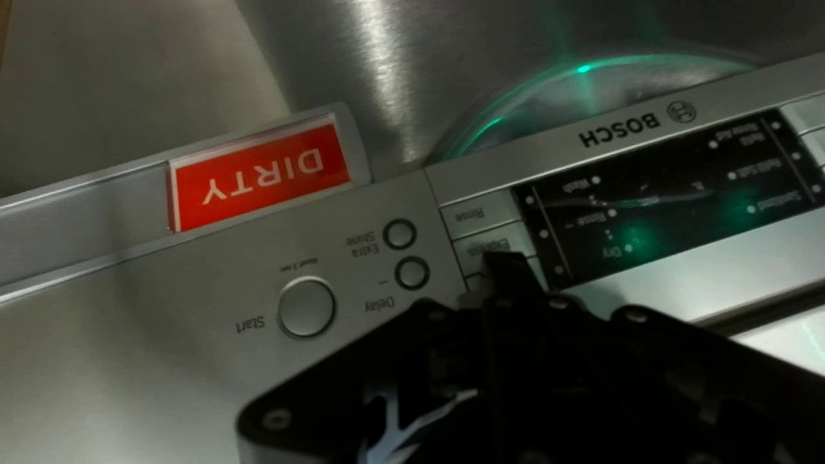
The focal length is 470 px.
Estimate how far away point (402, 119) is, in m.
0.229
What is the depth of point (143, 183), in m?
0.213
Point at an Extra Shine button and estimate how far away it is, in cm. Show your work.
Location: (399, 234)
Opposite edges: (385, 240), (414, 226)
Size in the image = sqrt((414 - 385)^2 + (240 - 226)^2) = 32 px
Physical size ≈ 1.3 cm
Depth = focal length * physical size / size in the image = 470 * 1.3 / 32 = 19.1 cm
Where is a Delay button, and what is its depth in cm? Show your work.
Location: (411, 274)
Opposite edges: (395, 273), (429, 273)
Size in the image = 429 - 395 = 34 px
Physical size ≈ 1.3 cm
Depth = focal length * physical size / size in the image = 470 * 1.3 / 34 = 18.0 cm
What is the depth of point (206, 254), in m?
0.189
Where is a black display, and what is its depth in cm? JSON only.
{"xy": [684, 199], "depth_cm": 18.6}
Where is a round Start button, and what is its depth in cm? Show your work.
Location: (307, 307)
Opposite edges: (306, 276), (306, 338)
Size in the image = 338 - 276 = 62 px
Physical size ≈ 2.3 cm
Depth = focal length * physical size / size in the image = 470 * 2.3 / 62 = 17.4 cm
